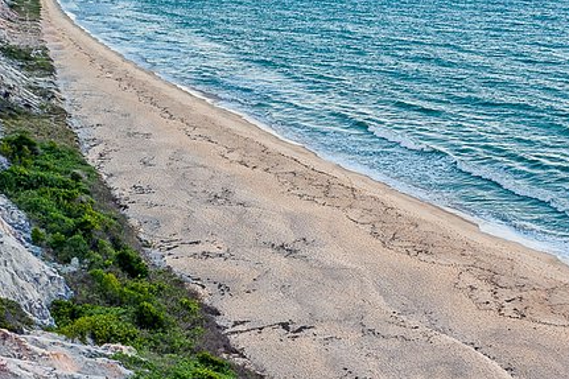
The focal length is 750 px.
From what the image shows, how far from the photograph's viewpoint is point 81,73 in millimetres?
63873

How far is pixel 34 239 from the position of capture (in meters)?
26.6

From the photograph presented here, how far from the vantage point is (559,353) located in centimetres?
2164

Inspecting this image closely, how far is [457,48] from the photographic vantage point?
7485 centimetres

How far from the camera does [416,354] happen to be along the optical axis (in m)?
21.7

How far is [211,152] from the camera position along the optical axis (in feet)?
140

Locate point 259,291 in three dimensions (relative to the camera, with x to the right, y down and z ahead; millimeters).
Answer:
(-855, 3530, 25928)

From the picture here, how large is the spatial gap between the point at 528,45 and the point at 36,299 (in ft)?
211

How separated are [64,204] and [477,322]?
16.8m

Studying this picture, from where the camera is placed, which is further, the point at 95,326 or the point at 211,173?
the point at 211,173

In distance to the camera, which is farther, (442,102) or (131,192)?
(442,102)

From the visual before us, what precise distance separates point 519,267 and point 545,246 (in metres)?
3.51

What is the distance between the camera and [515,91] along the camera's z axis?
181 feet

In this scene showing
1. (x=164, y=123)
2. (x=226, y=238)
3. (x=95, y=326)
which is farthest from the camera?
(x=164, y=123)

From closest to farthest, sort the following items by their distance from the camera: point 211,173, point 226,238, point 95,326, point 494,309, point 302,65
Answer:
1. point 95,326
2. point 494,309
3. point 226,238
4. point 211,173
5. point 302,65

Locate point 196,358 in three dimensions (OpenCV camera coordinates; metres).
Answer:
(-2.42, 4.65, 20.65)

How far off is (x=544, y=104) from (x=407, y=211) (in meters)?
21.8

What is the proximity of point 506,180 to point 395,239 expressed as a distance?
1074cm

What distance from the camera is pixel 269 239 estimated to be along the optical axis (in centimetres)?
3034

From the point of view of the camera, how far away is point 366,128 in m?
49.5

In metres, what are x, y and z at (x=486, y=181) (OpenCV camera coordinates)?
(10.65, -0.43, 38.57)

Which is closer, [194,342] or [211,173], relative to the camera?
[194,342]

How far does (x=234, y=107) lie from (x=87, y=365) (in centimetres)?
4042
